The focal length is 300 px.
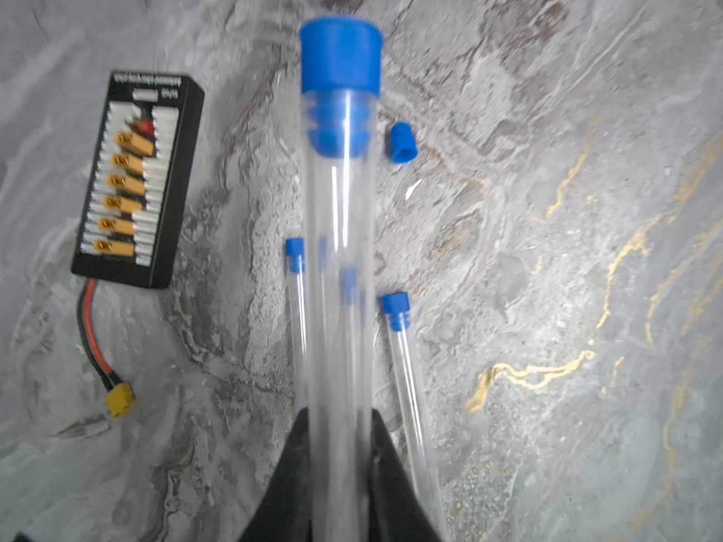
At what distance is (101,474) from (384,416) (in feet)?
0.674

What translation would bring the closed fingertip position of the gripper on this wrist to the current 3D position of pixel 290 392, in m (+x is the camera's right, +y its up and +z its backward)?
(-0.041, -0.027, -0.099)

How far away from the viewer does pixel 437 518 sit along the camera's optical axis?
0.183 metres

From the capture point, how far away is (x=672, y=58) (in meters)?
0.178

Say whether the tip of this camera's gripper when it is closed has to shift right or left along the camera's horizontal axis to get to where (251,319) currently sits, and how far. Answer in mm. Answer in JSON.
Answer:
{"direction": "left", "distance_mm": 70}

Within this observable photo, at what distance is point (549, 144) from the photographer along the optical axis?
0.604ft

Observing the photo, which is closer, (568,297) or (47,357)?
(568,297)

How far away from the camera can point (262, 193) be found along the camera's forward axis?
0.206 metres

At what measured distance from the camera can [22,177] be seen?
23.7 cm

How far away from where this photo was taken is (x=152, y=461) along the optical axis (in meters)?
0.207

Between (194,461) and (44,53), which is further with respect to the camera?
(44,53)

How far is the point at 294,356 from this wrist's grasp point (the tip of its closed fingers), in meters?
0.107

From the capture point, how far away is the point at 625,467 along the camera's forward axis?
0.173m

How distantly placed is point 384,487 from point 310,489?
1.7 centimetres

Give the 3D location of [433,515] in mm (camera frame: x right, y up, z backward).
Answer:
(40, -130, -183)

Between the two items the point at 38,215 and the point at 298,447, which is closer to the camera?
the point at 298,447

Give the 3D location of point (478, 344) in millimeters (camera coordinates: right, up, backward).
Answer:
(68, -40, -184)

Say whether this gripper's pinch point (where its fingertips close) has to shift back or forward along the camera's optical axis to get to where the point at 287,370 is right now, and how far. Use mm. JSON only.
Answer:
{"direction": "forward", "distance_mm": 100}

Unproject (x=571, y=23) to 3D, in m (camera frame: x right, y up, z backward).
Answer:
(0.128, 0.142, -0.185)

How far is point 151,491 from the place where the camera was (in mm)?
206

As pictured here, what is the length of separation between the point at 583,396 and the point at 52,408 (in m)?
0.357

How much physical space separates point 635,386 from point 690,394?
0.025 m

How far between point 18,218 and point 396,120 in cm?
31.4

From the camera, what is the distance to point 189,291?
0.210m

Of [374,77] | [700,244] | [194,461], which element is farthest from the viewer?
[194,461]

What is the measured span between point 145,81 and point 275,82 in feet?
0.305

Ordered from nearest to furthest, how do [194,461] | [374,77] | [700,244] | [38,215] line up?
[374,77] < [700,244] < [194,461] < [38,215]
